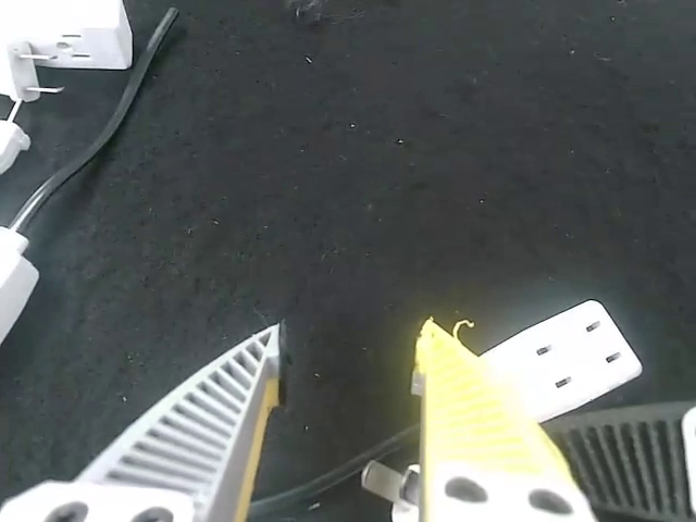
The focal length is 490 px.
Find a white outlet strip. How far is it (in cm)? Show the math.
Position in the image: (559, 359)
Endpoints: (518, 386), (620, 332)
Apparent span = √((620 − 518)² + (386 − 332)²) = 115 px
Physical span ≈ 4.2 cm
Depth = focal length × physical span / apparent span = 490 × 4.2 / 115 = 17.9 cm
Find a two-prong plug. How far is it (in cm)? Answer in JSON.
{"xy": [21, 74], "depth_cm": 20.0}
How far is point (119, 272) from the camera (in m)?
0.18
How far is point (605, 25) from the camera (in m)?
0.28
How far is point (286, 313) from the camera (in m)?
0.18
